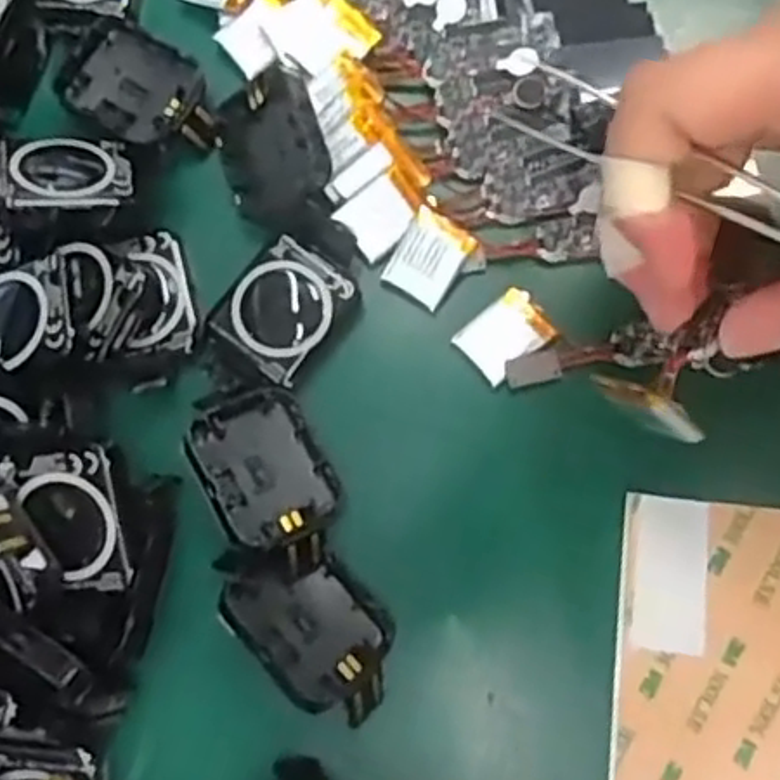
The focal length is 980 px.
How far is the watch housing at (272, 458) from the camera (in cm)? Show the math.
Edge pixels: (222, 395), (296, 543)
Real span ≈ 4.4 cm
Span in pixels = √((296 - 222)² + (543 - 395)²) = 165 px
Depth = focal length · real span / span in pixels = 980 · 4.4 / 165 = 26.1 cm
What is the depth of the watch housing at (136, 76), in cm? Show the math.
Edge pixels: (56, 83), (207, 84)
Real span ≈ 4.5 cm
Span in pixels = √((207 - 56)² + (84 - 83)²) = 151 px
Depth = focal length · real span / span in pixels = 980 · 4.5 / 151 = 29.2 cm
